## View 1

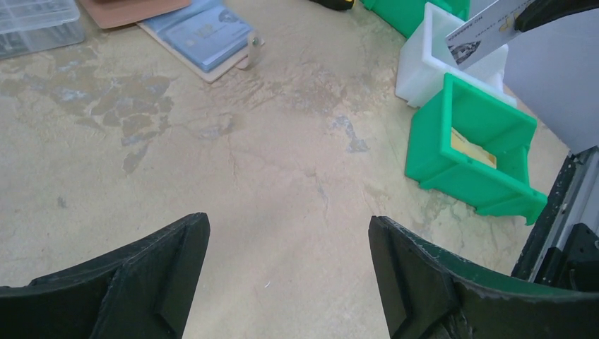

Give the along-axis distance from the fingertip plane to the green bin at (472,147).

22.8 cm

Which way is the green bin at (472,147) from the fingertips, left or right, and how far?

24.4 cm to the right

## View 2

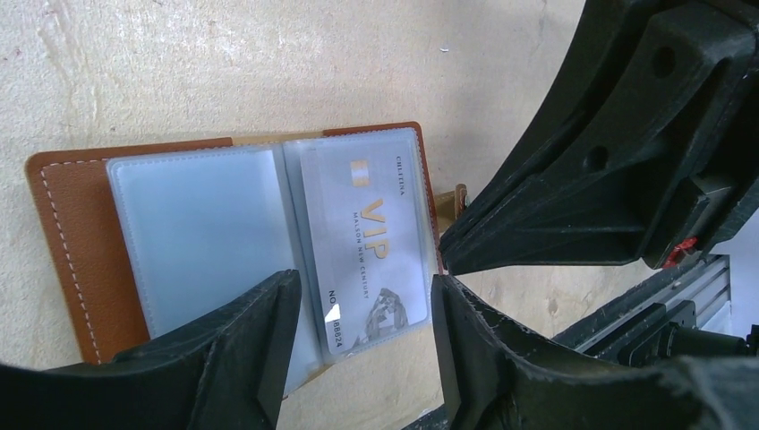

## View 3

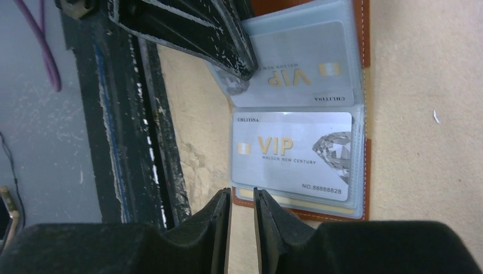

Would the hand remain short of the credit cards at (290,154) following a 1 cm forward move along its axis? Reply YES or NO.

YES

